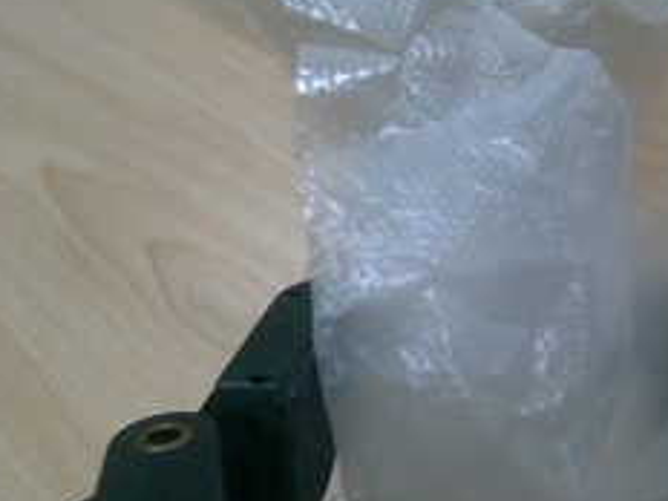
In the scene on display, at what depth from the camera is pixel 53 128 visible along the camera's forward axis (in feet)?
0.843

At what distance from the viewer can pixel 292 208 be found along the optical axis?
0.685ft

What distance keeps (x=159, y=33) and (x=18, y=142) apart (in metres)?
0.072

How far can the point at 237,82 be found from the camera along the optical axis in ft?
0.825

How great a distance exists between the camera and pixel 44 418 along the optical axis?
0.603 feet

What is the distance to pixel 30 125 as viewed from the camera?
0.854 ft

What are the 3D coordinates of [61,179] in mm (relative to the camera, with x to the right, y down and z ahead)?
(-94, -24, 239)

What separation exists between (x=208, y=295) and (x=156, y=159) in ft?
0.212

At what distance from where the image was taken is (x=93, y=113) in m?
0.257

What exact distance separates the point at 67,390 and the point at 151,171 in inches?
3.20

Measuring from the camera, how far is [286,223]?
0.674ft

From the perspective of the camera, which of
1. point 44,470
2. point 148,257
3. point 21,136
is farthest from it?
point 21,136

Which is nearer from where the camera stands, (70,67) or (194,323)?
(194,323)

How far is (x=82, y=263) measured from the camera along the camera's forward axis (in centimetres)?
21.4

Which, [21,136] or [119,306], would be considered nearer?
[119,306]

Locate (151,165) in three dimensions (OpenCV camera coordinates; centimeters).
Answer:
(-6.2, -2.9, 23.4)

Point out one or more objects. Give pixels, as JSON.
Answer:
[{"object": "crumpled clear plastic bag", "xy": [508, 251]}]
